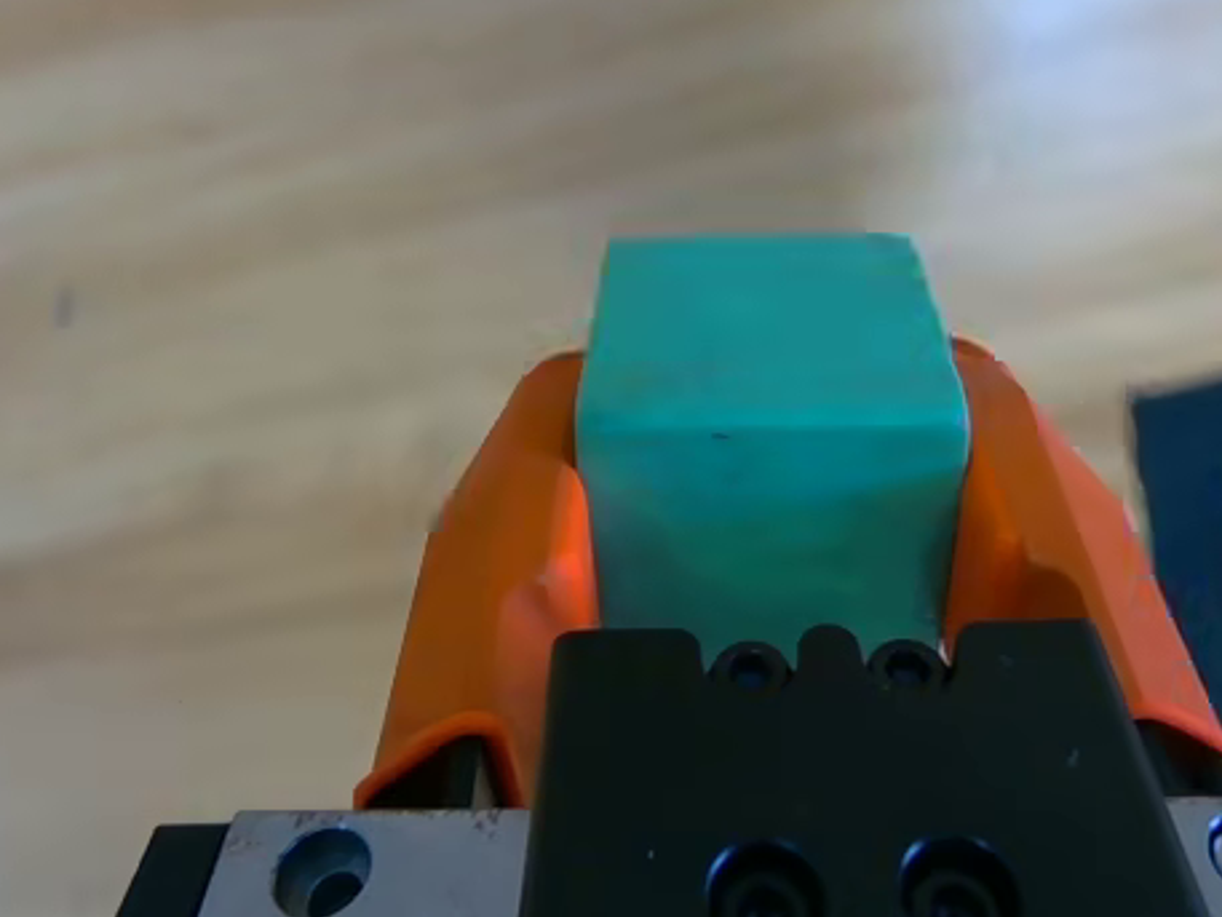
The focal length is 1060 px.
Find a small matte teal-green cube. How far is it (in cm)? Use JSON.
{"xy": [763, 413], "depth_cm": 10.6}
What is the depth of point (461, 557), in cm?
9.9
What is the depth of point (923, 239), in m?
0.17
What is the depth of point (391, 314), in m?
0.19
